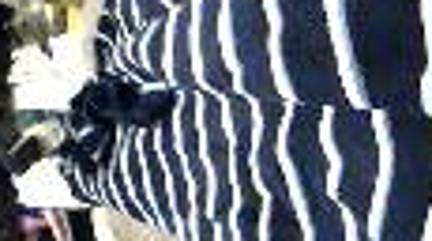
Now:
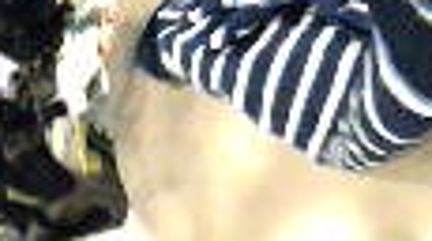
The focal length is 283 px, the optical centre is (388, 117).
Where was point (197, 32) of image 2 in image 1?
moved
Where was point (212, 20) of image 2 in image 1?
moved
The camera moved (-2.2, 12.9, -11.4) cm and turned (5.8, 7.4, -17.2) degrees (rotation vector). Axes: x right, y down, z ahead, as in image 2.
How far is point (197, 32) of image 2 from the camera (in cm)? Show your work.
In image 1: it moved, so can't triangulate
Depth ≈ 22.7 cm
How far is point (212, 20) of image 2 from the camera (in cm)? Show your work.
In image 1: it moved, so can't triangulate
Depth ≈ 22.2 cm
